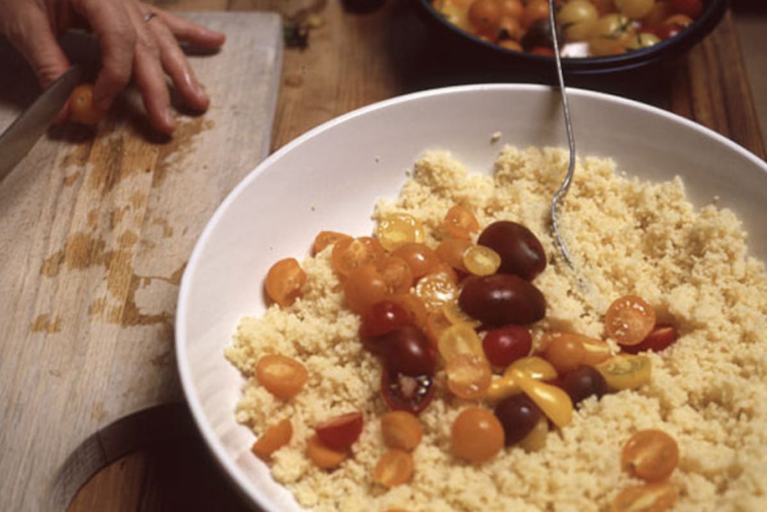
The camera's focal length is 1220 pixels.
dist the dark purple cherry tomato located at (502, 300) to the halved cherry tomato located at (629, 319)?
(a) 92 mm
(b) 61 mm
Answer: b
Guess how far the orange cherry tomato located at (649, 455) is from the lens.
(a) 475 mm
(b) 291 mm
(c) 775 mm
Answer: a
What depth does the camera see the halved cherry tomato located at (629, 319) at?
(a) 814 mm
(b) 531 mm
(c) 347 mm
(d) 1247 mm
Answer: b
I'd like the distance from the camera to the dark purple cherry tomato located at (502, 300).
(a) 514 mm
(b) 339 mm
Answer: a
Tell me the distance from the camera to the red cherry tomato located at (406, 391).
(a) 497 mm
(b) 1318 mm
(c) 809 mm
(d) 305 mm
Answer: a
I'm wondering how far the red cherry tomato located at (406, 391) is from the orange cherry tomato located at (649, 455).
(a) 46 mm
(b) 10 mm
(c) 21 mm
(d) 100 mm
Answer: d
